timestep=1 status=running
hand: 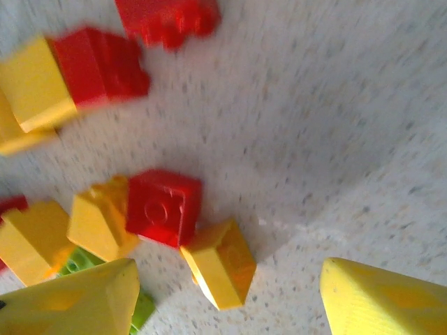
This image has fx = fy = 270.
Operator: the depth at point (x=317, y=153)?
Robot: 4.9 inches
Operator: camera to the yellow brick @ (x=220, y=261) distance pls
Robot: 4.8 inches
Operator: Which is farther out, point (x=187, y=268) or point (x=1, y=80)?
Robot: Point (x=187, y=268)
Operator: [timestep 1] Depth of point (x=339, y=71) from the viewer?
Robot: 4.5 inches
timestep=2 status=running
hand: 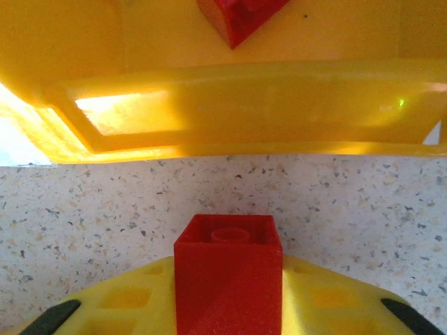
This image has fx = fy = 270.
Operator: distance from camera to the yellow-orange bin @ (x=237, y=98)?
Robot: 2.4 inches
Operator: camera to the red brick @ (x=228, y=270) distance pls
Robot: 3.0 inches
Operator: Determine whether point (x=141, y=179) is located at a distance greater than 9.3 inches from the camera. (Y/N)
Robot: N
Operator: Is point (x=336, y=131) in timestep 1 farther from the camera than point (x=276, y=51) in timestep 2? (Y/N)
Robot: Y
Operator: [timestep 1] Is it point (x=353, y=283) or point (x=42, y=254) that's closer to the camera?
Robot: Point (x=353, y=283)
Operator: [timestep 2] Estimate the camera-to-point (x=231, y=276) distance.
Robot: 3.0 inches
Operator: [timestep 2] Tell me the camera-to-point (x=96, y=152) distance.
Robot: 2.9 inches
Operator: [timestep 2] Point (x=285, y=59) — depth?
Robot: 3.8 inches
